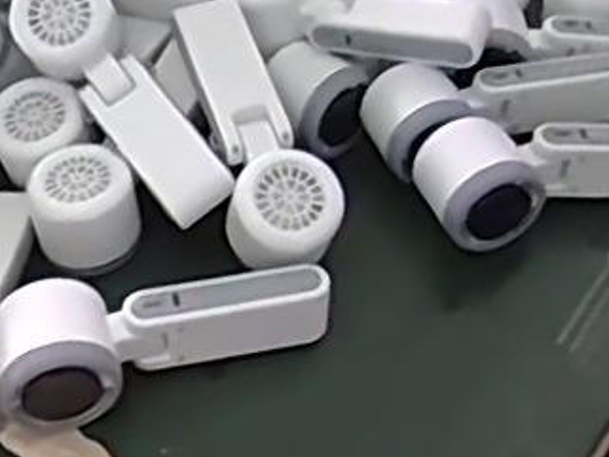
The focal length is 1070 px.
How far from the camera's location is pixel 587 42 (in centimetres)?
66.5

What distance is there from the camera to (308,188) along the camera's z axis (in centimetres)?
56.2

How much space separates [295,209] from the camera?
558mm

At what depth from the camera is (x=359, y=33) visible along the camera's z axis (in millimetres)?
626

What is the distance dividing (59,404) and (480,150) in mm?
267

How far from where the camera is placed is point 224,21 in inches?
24.09

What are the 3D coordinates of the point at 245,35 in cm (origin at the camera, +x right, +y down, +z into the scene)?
(-3.4, -11.2, 61.0)

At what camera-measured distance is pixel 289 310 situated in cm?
54.7

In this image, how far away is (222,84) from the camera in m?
0.594

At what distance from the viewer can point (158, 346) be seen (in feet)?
1.750

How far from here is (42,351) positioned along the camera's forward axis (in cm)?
50.4

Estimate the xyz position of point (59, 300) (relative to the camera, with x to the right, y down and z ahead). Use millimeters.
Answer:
(-121, 35, 525)

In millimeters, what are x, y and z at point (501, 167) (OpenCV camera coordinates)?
(105, -33, 578)

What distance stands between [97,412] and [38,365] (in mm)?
41

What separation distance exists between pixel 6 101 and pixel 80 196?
0.087 m

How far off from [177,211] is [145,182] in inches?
1.02

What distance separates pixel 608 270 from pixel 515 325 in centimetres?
6.3
